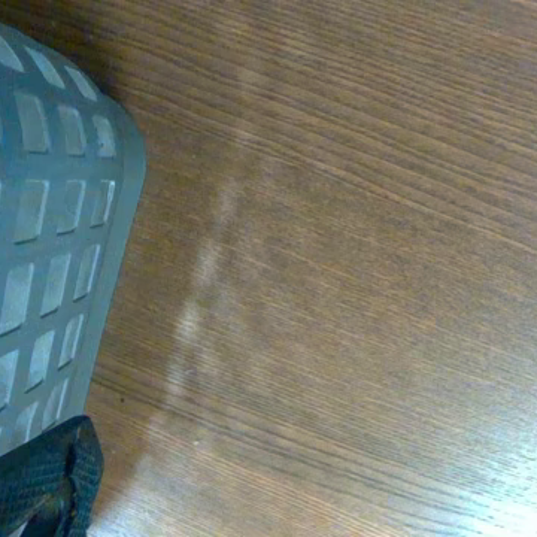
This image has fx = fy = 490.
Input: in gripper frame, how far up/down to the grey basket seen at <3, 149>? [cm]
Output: 3.9 cm up
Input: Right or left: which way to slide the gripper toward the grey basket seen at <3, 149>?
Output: left
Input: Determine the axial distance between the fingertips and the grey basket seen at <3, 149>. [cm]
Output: roughly 8.3 cm
